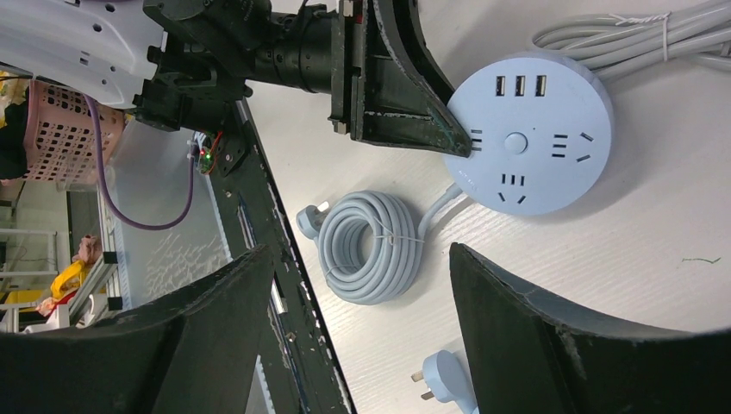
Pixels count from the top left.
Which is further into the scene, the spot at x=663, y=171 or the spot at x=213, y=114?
The spot at x=213, y=114.

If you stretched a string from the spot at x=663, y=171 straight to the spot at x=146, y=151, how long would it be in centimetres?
83.5 cm.

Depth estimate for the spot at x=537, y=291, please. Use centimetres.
9.5 cm.

